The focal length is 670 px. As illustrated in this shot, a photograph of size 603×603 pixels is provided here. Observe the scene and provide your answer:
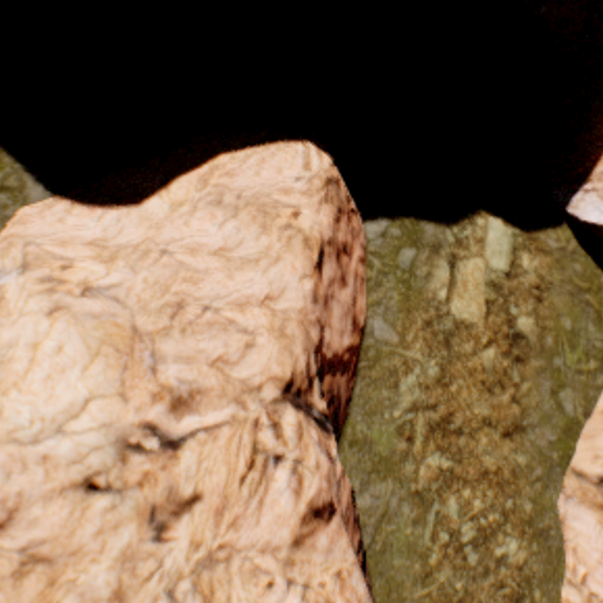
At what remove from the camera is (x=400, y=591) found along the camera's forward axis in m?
18.9

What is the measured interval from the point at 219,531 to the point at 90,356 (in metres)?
4.27

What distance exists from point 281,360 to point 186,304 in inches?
98.6

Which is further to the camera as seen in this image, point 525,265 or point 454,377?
point 525,265

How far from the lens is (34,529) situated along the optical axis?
13.4 metres

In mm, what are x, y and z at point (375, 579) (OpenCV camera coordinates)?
(2055, 6813, 18626)

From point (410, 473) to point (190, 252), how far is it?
9.02 metres

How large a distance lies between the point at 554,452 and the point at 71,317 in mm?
16054

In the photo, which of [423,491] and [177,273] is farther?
[423,491]

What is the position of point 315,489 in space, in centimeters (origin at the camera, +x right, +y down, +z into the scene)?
(41, 377, 1519)

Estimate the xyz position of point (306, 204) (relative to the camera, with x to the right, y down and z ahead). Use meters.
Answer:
(0.19, -2.69, 17.95)

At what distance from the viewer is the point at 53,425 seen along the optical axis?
14004mm

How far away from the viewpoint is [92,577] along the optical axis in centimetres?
1357

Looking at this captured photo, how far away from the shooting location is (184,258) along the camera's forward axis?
649 inches

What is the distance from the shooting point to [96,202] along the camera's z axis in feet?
56.1

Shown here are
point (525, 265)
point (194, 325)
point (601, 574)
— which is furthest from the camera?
point (525, 265)

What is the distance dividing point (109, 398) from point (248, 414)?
283 centimetres

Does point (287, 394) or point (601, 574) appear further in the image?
point (601, 574)

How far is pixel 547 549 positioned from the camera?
2174 cm

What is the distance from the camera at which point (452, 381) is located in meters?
21.5

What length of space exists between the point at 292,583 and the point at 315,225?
8143mm

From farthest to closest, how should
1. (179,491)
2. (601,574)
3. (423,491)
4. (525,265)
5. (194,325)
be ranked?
(525,265) → (601,574) → (423,491) → (194,325) → (179,491)

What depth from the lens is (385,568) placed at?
18.9 metres
